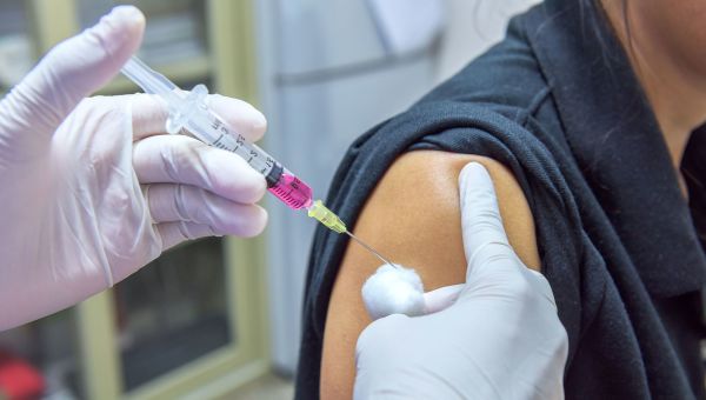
Is the width of the white cotton ball above 5 cm? No
What is the longest dimension of the needle? Measure in centimetres. Roughly 2.7 cm at its longest.
Roughly how far is the syringe barrel at (x=245, y=151) from the white cotton ball at (x=393, y=292) in the actual scene? Measure in centimetres. Close to 9.0 cm.
I need the actual distance from the needle at (x=370, y=248) to the syringe at (x=232, y=141), not the on-screen one. Measure in centimetres. Around 7.5 cm.
what length is the syringe barrel
Measure in centimetres. close to 7.0 cm
From this vantage point, how far off is the needle? Measure in centimetres. Estimated at 44.7 cm.
how long the syringe at (x=232, y=141) in real life
Measure in centimetres. That's around 14.0 cm.
